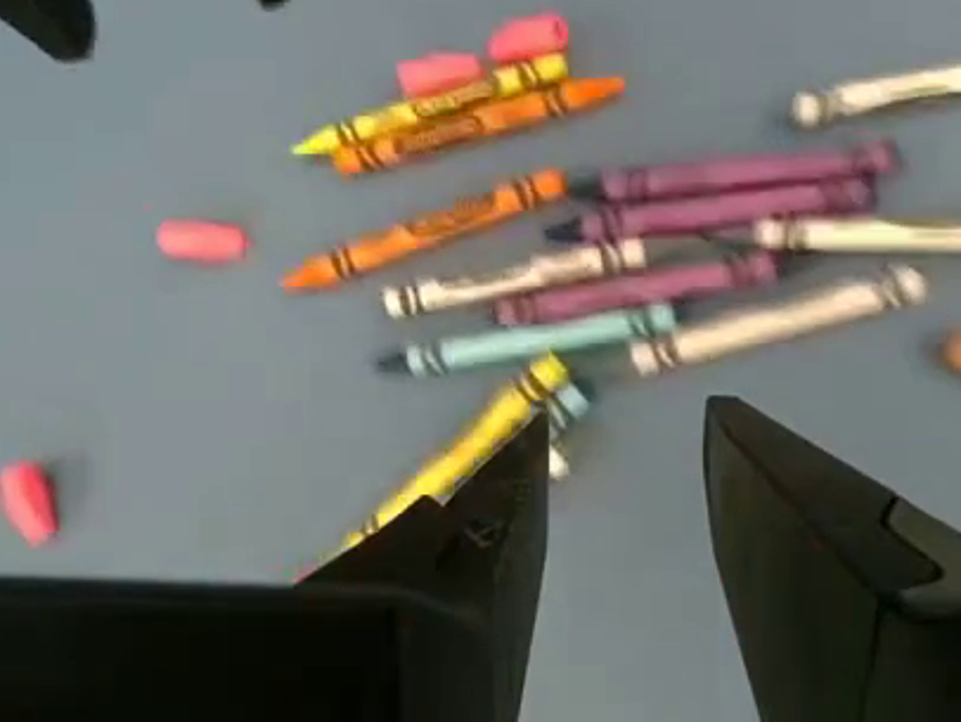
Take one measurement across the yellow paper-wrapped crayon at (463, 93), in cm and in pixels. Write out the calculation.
True size ≈ 9.0 cm
Edge pixels: (295, 146), (566, 62)
Size in the image = √((566 - 295)² + (146 - 62)²) = 284 px
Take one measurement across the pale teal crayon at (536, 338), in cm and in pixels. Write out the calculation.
True size ≈ 8.8 cm
Edge pixels: (380, 367), (676, 314)
Size in the image = √((676 - 380)² + (367 - 314)²) = 301 px
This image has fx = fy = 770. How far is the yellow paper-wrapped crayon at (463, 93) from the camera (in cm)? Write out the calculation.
Distance from the camera = focal length · true size / size in the image = 770 · 9.0 / 284 = 24.4 cm
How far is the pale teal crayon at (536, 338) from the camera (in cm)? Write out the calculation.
Distance from the camera = focal length · true size / size in the image = 770 · 8.8 / 301 = 22.5 cm
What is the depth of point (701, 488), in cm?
20.5
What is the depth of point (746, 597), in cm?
8.7
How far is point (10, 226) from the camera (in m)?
0.270
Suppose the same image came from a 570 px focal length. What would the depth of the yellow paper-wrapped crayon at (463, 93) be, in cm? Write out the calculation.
Distance from the camera = focal length · true size / size in the image = 570 · 9.0 / 284 = 18.1 cm
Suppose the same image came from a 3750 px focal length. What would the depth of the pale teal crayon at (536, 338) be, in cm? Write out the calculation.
Distance from the camera = focal length · true size / size in the image = 3750 · 8.8 / 301 = 109.6 cm
